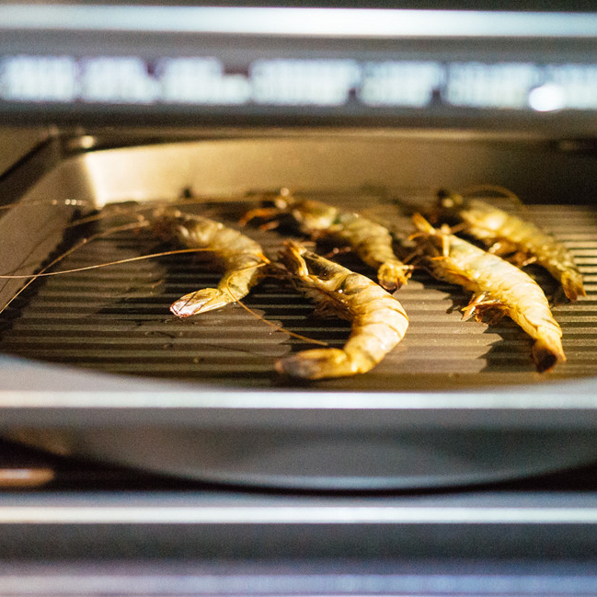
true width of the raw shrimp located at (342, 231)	0.016 m.
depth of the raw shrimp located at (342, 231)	0.464 m.
